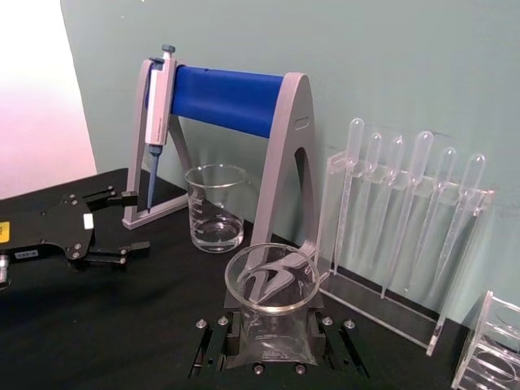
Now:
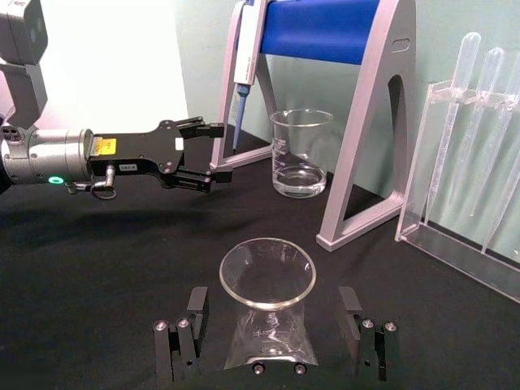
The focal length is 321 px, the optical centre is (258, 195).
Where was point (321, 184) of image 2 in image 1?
[239, 236]
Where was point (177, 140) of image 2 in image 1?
[86, 216]
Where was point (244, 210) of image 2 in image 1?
[163, 272]
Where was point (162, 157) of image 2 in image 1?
[68, 239]
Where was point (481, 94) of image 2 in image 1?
[369, 167]
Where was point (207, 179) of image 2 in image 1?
[123, 260]
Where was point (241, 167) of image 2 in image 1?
[157, 220]
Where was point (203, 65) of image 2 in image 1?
[109, 107]
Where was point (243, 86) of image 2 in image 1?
[155, 146]
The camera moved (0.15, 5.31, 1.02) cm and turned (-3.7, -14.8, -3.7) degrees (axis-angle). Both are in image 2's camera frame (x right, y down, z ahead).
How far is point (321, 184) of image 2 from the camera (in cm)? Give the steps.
Match in image 1: (239, 236)
Lens distortion: small
Corrected for the turn = (239, 236) rotated by (3.7, 14.8, 3.7) degrees = (321, 217)
Disparity in y = 217 - 184 = 33 px
Pixels from centre = 217 - 195 = 22 px
Depth = (focal length * move down - pixels from centre * move ahead) / disparity = (321 * 5.31 - 22 * 1.02) / 33 = (1704.51 - 22.44) / 33 = 1682.07 / 33 = 51.0 cm
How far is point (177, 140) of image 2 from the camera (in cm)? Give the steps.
Match in image 1: (86, 216)
Lens distortion: small
Corrected for the turn = (86, 216) rotated by (3.7, 14.8, 3.7) degrees = (181, 187)
Disparity in y = 187 - 140 = 47 px
Pixels from centre = 187 - 195 = -8 px
Depth = (focal length * move down - pixels from centre * move ahead) / disparity = (321 * 5.31 - (-8) * 1.02) / 47 = (1704.51 - (-8.16)) / 47 = 1712.67 / 47 = 36.4 cm
